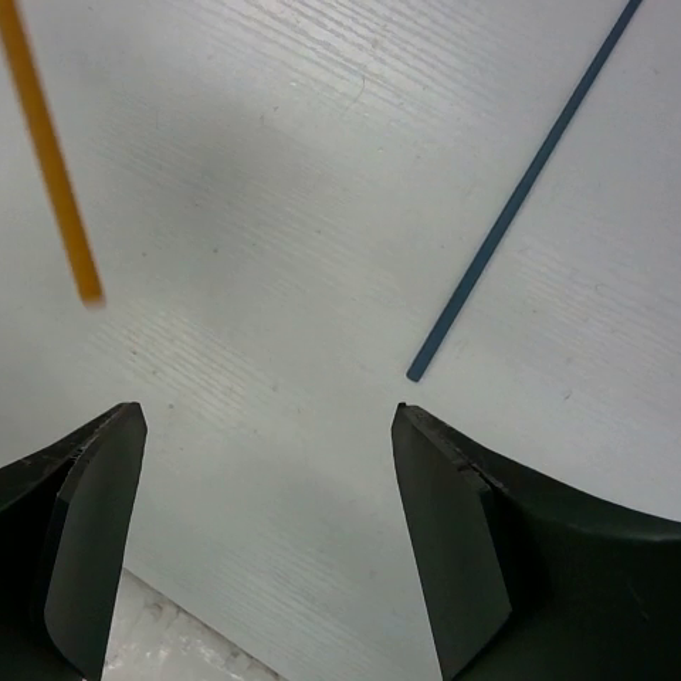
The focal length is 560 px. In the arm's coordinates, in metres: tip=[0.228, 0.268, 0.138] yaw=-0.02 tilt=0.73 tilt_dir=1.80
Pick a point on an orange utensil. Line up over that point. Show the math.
Orange utensil: pixel (46, 158)
Going straight down, the gripper lands at: (329, 338)
Error right in the picture ≈ -0.150 m
Error up in the picture ≈ 0.094 m
Picture right, in the arm's axes = (cos(yaw), sin(yaw)) = (cos(-0.02), sin(-0.02)) = (1.000, -0.020)
Picture up, in the arm's axes = (-sin(yaw), cos(yaw)) = (0.020, 1.000)
Move = error right × picture right + error up × picture up = -0.150 × (1.000, -0.020) + 0.094 × (0.020, 1.000) = (-0.148, 0.097) m
Goal = tip + move = (0.228, 0.268) + (-0.148, 0.097) = (0.080, 0.365) m
Distance to move = √((-0.148)² + 0.097²) = 0.177 m
Lined up before the move (within 0.02 m)? 0.177 ≥ 0.02, so no
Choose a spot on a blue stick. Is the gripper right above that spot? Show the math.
Blue stick: pixel (525, 186)
Going straight down, the gripper lands at: (329, 338)
Error right in the picture ≈ 0.088 m
Error up in the picture ≈ 0.071 m
Picture right, in the arm's axes = (cos(yaw), sin(yaw)) = (cos(-0.02), sin(-0.02)) = (1.000, -0.020)
Picture up, in the arm's axes = (-sin(yaw), cos(yaw)) = (0.020, 1.000)
Move = error right × picture right + error up × picture up = 0.088 × (1.000, -0.020) + 0.071 × (0.020, 1.000) = (0.089, 0.069) m
Goal = tip + move = (0.228, 0.268) + (0.089, 0.069) = (0.317, 0.337) m
Distance to move = √(0.089² + 0.069²) = 0.113 m
Lined up (within 0.02 m)? 0.113 ≥ 0.02, so no
